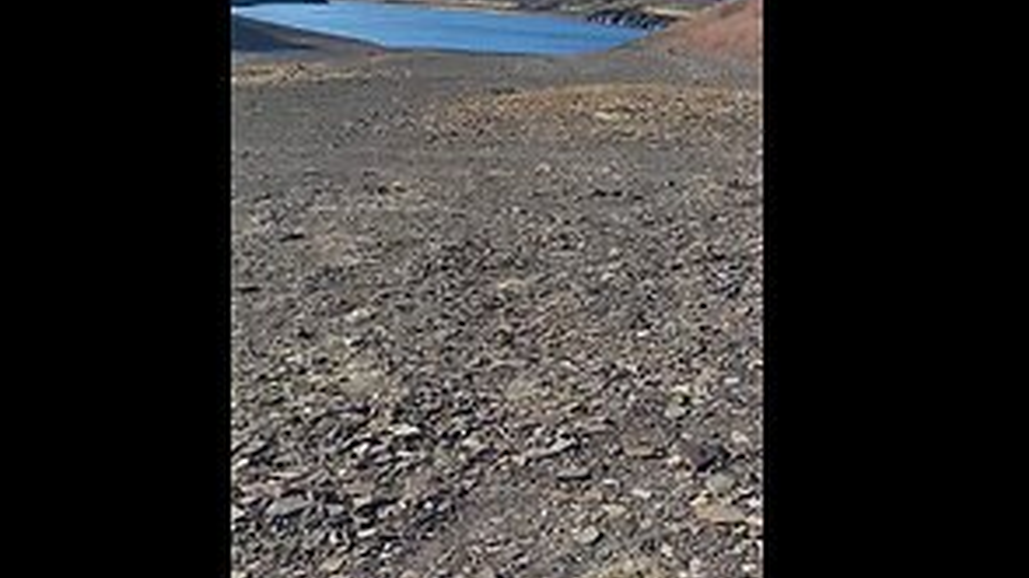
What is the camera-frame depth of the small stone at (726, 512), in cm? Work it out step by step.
Edges: (694, 512), (750, 515)
Real size across the line of sight ≈ 18.3 cm
Apparent size = √((750 − 694)² + (515 − 512)²) = 56 px
Focal length ≈ 1160 px
Distance from the camera = focal length × real size ÷ apparent size = 1160 × 18.3 ÷ 56 = 379.1 cm
